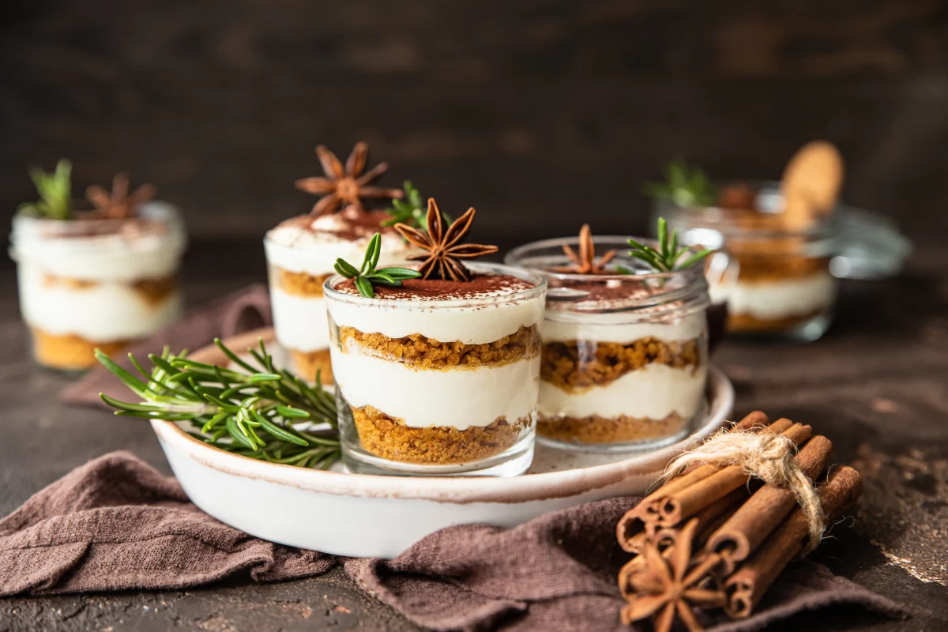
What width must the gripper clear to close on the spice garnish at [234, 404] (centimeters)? It's about 4.4 cm across.
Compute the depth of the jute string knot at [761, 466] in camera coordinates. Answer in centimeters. It's about 47.4 cm away.
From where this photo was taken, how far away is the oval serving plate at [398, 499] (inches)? Around 18.6 in.
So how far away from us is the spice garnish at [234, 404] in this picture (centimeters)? 52.2 cm.
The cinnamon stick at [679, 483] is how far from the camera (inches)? I'd say 18.4 in.
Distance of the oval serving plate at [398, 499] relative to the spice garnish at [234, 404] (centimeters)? They're about 8.6 cm apart.
